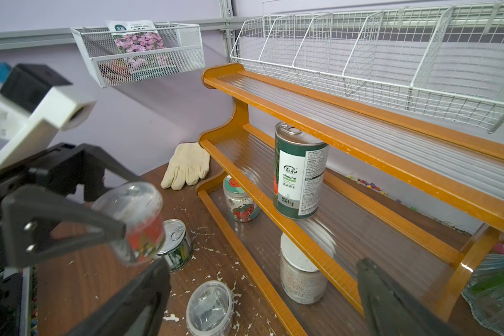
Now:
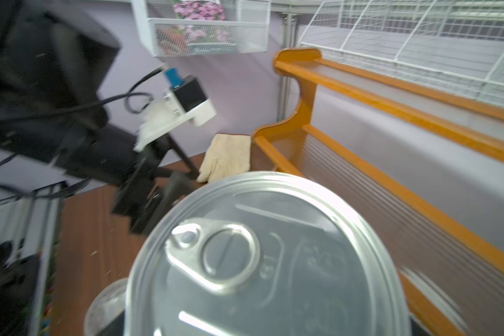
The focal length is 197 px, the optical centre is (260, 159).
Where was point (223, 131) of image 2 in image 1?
[185, 140]
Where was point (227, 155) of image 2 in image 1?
[189, 161]
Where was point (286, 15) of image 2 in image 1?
[224, 31]
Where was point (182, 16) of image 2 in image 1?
[124, 48]
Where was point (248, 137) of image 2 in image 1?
hidden
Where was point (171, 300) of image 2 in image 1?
moved
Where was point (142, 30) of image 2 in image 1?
[89, 66]
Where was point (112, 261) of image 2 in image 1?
[88, 266]
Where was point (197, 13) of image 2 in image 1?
[137, 44]
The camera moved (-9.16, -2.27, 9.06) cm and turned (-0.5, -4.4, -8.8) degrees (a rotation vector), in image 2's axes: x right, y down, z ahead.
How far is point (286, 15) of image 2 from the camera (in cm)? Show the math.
Match in image 1: (224, 31)
Lens distortion: small, but non-square pixels can throw off triangulation
Estimated depth ≈ 64.6 cm
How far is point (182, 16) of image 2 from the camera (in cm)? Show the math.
Match in image 1: (124, 48)
Lens distortion: small, but non-square pixels can throw off triangulation
Estimated depth ≈ 41.6 cm
